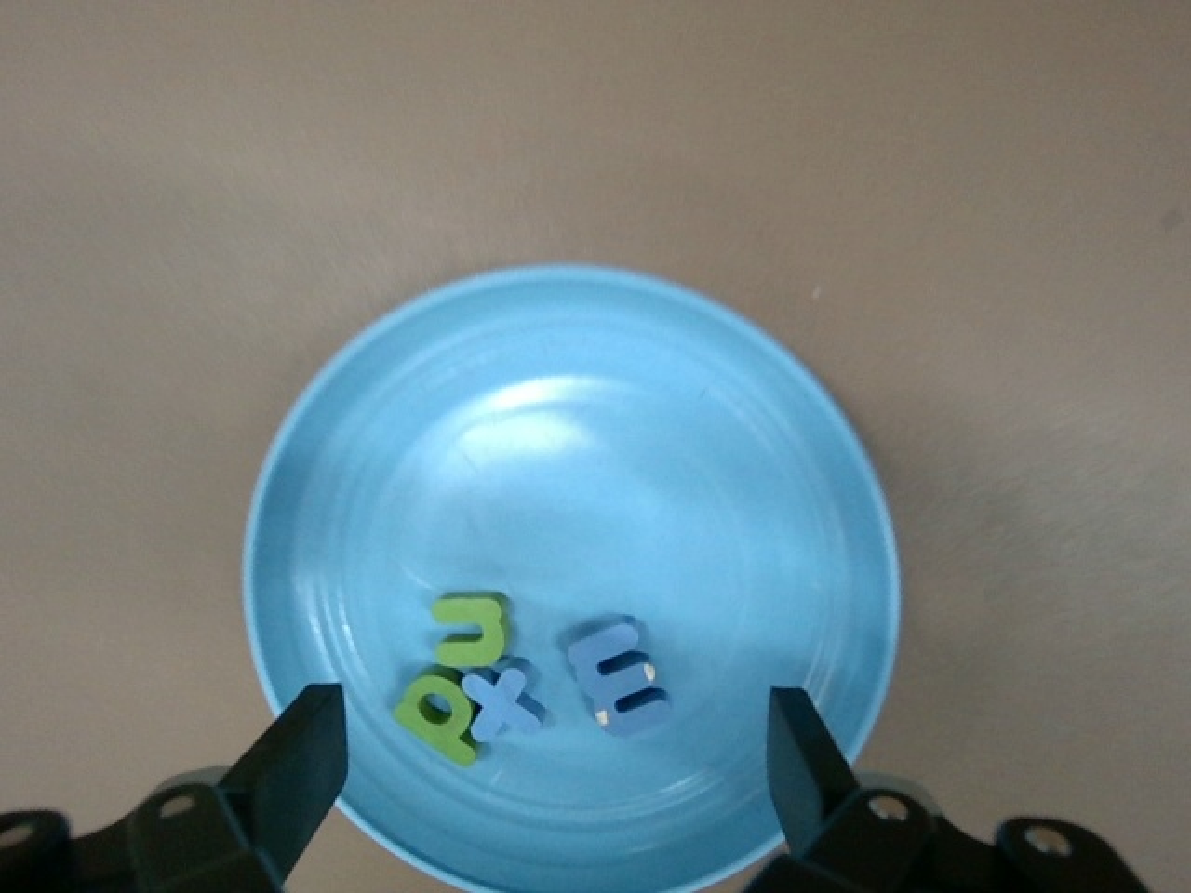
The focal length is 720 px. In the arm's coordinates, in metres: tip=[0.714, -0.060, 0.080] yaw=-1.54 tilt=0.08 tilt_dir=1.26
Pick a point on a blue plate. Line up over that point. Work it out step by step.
Blue plate: pixel (561, 449)
Going straight down, the gripper lands at: (585, 635)
Error right in the picture ≈ -0.006 m
Error up in the picture ≈ 0.059 m
Picture right, in the arm's axes = (cos(yaw), sin(yaw)) = (cos(-1.54), sin(-1.54)) = (0.031, -1.000)
Picture up, in the arm's axes = (-sin(yaw), cos(yaw)) = (1.000, 0.031)
Move = error right × picture right + error up × picture up = -0.006 × (0.031, -1.000) + 0.059 × (1.000, 0.031) = (0.059, 0.008) m
New position = tip + move = (0.714, -0.060) + (0.059, 0.008) = (0.773, -0.052) m
Distance to move = √(0.059² + 0.008²) = 0.060 m
Lined up already (within 0.02 m)? 0.060 ≥ 0.02, so no
